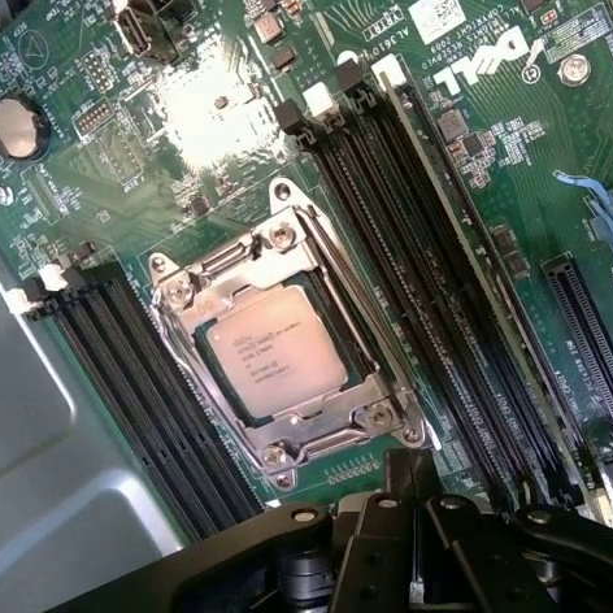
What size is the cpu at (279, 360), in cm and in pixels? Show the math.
Real size ≈ 4.1 cm
Opposite edges: (247, 296), (300, 401)
Apparent size = sqrt((300 - 247)^2 + (401 - 296)^2) = 118 px
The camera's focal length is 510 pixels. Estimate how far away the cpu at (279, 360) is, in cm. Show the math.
Distance = focal length * real size / apparent size = 510 * 4.1 / 118 = 17.7 cm
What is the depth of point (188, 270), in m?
0.181
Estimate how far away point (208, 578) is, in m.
0.078
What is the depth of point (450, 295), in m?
0.162
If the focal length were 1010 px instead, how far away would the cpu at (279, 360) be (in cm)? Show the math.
Distance = focal length * real size / apparent size = 1010 * 4.1 / 118 = 35.1 cm
